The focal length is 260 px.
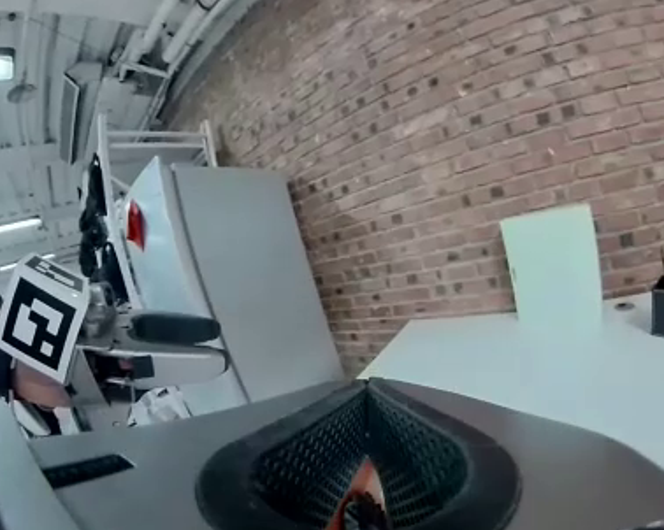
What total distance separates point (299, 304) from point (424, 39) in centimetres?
108.0

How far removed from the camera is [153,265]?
2.796 ft

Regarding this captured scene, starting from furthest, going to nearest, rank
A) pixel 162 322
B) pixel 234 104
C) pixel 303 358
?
1. pixel 234 104
2. pixel 303 358
3. pixel 162 322

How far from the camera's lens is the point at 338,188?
1054 millimetres

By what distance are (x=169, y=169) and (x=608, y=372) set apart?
1201 mm

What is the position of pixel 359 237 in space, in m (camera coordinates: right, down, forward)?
(0.107, -0.108, 1.055)

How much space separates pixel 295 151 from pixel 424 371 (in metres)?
1.01

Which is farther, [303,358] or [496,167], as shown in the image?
[303,358]

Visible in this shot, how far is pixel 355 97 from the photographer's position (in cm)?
90.0

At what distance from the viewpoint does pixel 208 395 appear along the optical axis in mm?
908

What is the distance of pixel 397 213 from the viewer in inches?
36.48

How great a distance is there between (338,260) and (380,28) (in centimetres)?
93.2

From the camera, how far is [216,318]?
2.627 feet

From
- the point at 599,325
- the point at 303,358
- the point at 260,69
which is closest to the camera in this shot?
the point at 599,325

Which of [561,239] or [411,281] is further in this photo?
[411,281]

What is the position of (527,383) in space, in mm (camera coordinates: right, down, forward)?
(399, 257, 446)

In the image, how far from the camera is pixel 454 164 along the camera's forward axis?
0.76 meters

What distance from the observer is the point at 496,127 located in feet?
2.13

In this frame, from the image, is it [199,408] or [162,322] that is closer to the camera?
[162,322]

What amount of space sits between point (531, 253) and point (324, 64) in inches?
40.98

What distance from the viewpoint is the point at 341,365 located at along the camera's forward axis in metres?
1.24

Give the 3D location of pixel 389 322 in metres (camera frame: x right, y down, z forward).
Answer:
(0.232, 0.238, 1.078)

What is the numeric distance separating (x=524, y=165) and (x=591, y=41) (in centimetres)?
44.6
